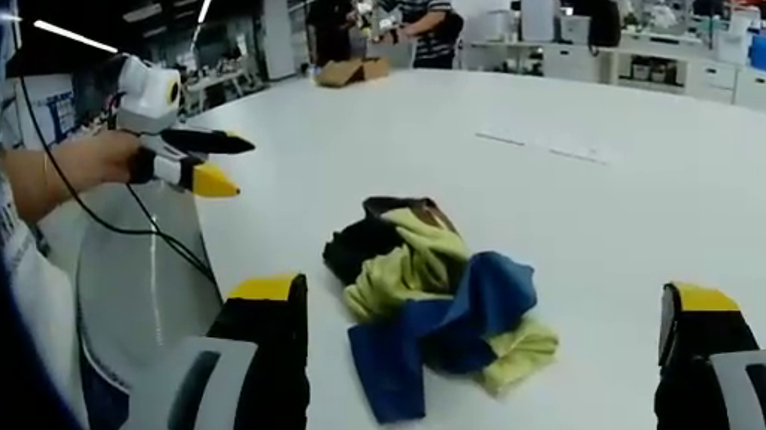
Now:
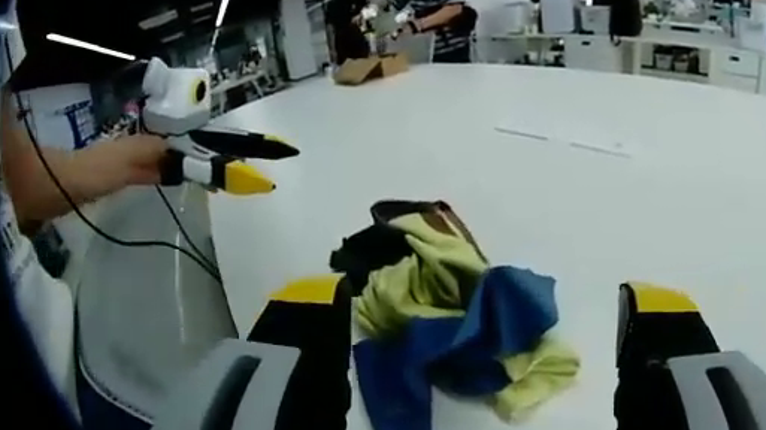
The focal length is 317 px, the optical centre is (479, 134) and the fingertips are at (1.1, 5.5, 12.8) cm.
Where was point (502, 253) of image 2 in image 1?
[482, 245]
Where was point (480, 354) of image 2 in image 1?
[468, 333]
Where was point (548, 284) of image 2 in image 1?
[527, 272]
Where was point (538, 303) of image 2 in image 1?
[518, 287]
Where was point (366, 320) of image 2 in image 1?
[359, 306]
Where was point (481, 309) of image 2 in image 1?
[469, 292]
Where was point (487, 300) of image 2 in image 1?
[475, 284]
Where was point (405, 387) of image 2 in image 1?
[400, 363]
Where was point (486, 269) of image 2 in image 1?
[471, 256]
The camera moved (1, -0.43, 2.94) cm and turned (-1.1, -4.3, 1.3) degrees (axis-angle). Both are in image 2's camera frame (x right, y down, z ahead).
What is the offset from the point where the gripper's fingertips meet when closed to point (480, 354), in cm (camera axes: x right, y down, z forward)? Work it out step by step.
In image 1: (468, 333)
Lens distortion: too large to triangulate
Depth by eye ≈ 17.8 cm
Right of the camera ≈ 0.1 cm
Down from the camera ≈ 15.0 cm
Offset = (right, down, depth) - fingertips = (0.1, 15.0, 17.8) - (1.1, 5.5, 12.8) = (-1.0, 9.5, 5.0) cm
Would closing now pinch that exact spot? no
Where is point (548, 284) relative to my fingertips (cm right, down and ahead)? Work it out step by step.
In image 1: (527, 272)
Lens distortion: too large to triangulate
Depth by eye ≈ 23.2 cm
Right of the camera ≈ 5.6 cm
Down from the camera ≈ 12.2 cm
Offset = (right, down, depth) - fingertips = (5.6, 12.2, 23.2) - (1.1, 5.5, 12.8) = (4.5, 6.7, 10.4) cm
Would closing now pinch that exact spot? no
